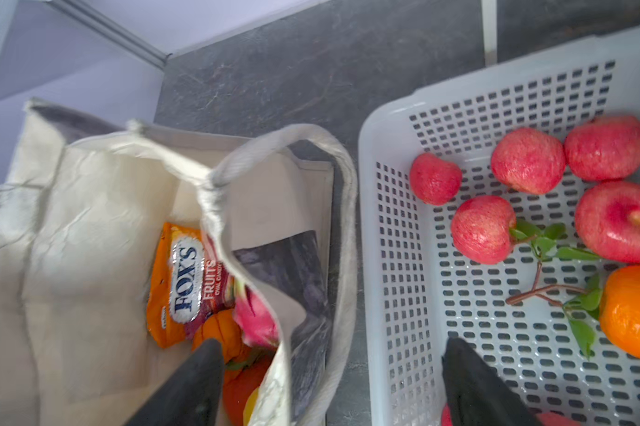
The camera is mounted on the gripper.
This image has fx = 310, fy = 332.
Seen through the back of a slide of this image, which side holds the orange snack packet @ [190, 293], left or right?
Right.
A gripper heading camera-left to come level with the orange snack packet @ [190, 293] halts here. Which error is this, stopped short or overshot?
Stopped short.
